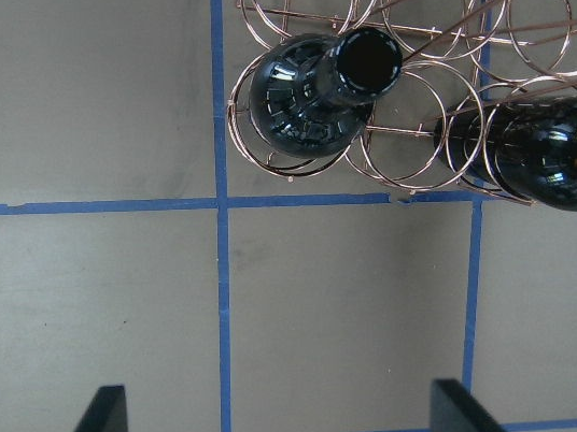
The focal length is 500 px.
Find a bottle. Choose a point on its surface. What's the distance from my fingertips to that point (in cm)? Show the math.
Where the fingertips would meet: at (275, 393), depth ≈ 16.0 cm
Bottle: at (318, 83), depth ≈ 22.7 cm
Ahead = object depth − fingertip depth = 22.7 − 16.0 = 6.7 cm
Right of the fingertips ≈ 2.4 cm
Down from the fingertips ≈ -11.6 cm
Straight-line distance = √(ahead² + right² + down²) = √(6.7² + 2.4² + (-11.6)²) = 13.6 cm
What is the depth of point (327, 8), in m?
0.429
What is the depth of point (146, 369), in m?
0.471
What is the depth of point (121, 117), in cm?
43.4
